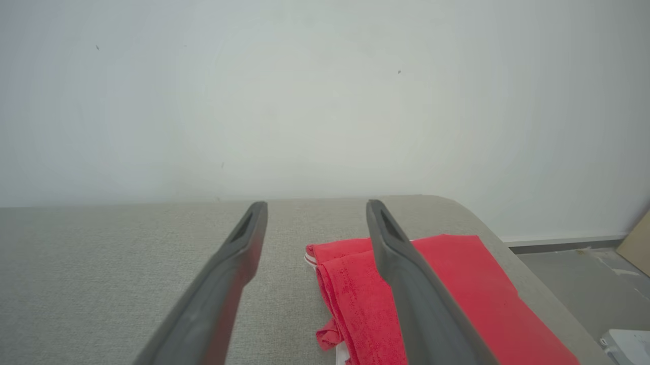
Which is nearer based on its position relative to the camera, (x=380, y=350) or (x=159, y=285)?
(x=380, y=350)

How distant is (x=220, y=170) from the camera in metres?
0.570

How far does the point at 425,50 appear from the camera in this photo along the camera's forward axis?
18.45 inches

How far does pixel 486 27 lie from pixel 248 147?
20.72 inches

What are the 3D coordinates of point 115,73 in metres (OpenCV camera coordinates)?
(-0.400, -0.245, 0.454)

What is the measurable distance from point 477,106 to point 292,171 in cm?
43.4

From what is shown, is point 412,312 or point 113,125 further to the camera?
point 113,125

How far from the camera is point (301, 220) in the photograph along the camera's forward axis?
38.1cm

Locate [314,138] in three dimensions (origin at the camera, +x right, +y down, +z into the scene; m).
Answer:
(-0.024, -0.140, 0.545)

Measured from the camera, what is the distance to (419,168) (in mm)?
600

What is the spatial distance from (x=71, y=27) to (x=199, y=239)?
465 mm

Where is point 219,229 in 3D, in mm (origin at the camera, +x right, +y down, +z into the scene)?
(-153, 41, 358)

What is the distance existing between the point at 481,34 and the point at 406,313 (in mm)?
591

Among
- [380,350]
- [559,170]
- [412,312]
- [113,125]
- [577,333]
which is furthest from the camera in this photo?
[559,170]

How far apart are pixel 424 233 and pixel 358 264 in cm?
19.5

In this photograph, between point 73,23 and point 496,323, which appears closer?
point 496,323

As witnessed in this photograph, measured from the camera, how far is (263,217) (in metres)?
0.100

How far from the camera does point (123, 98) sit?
477 mm

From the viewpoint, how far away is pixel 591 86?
516 mm

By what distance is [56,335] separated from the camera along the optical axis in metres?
0.217

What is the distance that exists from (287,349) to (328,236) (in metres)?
0.158

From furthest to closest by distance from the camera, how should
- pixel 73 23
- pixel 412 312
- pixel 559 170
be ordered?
pixel 559 170 > pixel 73 23 > pixel 412 312

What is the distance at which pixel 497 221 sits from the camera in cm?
71.1
